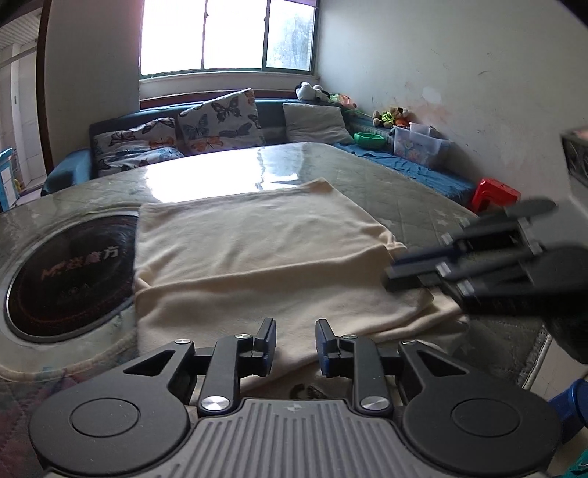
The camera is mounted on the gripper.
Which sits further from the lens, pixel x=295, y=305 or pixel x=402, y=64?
pixel x=402, y=64
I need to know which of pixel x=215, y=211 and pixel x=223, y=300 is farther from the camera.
pixel x=215, y=211
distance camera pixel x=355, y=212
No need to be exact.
340 mm
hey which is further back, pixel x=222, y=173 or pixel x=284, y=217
pixel x=222, y=173
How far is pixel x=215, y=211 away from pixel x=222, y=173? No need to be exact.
179 mm
